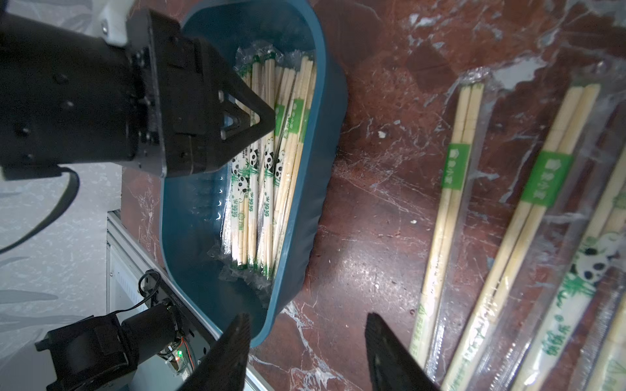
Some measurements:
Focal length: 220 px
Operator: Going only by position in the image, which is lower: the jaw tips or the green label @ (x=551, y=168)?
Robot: the jaw tips
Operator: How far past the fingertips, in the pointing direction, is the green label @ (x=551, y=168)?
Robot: ~49 millimeters
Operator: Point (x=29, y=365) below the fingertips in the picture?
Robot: yes
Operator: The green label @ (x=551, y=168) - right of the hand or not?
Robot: yes
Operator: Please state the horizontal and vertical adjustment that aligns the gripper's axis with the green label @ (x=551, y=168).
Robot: right 129 millimeters, up 48 millimeters
